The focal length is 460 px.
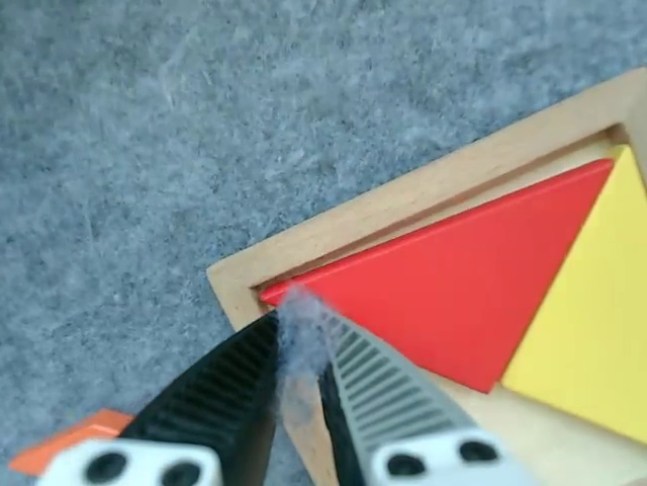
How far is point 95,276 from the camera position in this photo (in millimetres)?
135

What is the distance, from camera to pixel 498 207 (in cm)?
11.4

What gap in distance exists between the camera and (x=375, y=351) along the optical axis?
106 millimetres

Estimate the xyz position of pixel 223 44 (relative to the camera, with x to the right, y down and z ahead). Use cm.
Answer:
(-2.6, -5.2, 12.0)

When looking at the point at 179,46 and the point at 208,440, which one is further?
the point at 179,46

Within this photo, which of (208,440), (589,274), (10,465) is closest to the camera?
(208,440)

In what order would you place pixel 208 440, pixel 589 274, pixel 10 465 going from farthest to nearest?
pixel 10 465
pixel 589 274
pixel 208 440

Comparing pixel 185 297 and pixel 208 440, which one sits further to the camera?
pixel 185 297

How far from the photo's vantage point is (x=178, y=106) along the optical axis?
0.406ft

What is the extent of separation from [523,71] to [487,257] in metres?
0.048

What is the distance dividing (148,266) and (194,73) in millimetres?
56

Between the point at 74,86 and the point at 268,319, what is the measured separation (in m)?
0.082

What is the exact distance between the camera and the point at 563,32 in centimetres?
11.3

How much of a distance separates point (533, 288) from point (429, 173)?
4.0 cm

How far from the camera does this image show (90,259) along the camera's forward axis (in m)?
0.134

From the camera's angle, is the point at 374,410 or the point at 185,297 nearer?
the point at 374,410

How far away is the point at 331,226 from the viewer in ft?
0.388

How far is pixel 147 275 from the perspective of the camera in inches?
5.27

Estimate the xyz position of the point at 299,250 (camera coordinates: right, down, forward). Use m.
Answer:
(-0.006, 0.002, 0.120)

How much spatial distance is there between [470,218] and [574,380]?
52 mm

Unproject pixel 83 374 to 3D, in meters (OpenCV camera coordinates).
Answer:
(-0.074, 0.041, 0.142)

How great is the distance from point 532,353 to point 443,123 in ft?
0.213

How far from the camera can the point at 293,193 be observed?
0.126 metres
